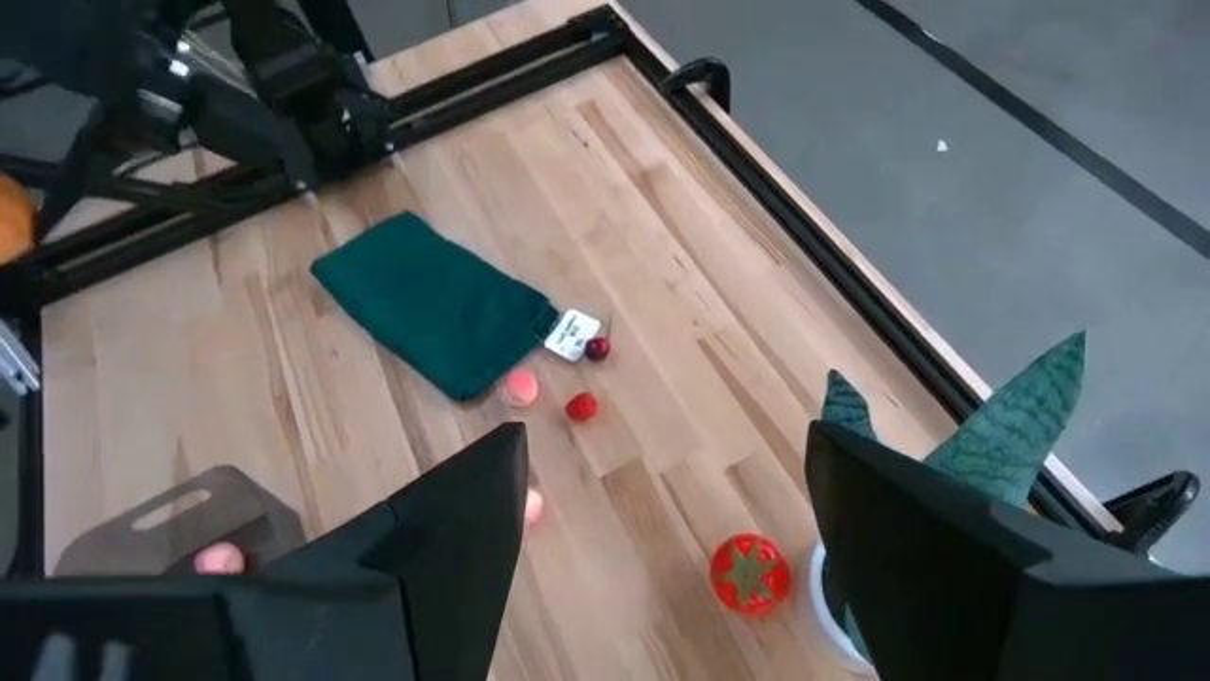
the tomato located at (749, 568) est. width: 0.05 m
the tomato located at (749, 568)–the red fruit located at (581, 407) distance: 0.19 m
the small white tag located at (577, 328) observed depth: 0.57 m
